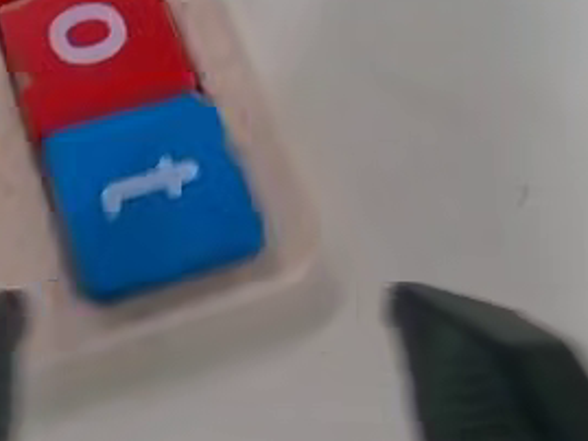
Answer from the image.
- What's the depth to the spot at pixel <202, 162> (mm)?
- 150 mm
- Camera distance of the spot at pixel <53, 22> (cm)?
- 16.1 cm
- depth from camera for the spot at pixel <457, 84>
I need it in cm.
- 18.0 cm
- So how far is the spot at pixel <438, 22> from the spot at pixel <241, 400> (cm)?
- 9.2 cm
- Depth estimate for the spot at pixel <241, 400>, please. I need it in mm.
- 142 mm
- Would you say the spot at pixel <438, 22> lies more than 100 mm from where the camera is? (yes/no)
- Yes
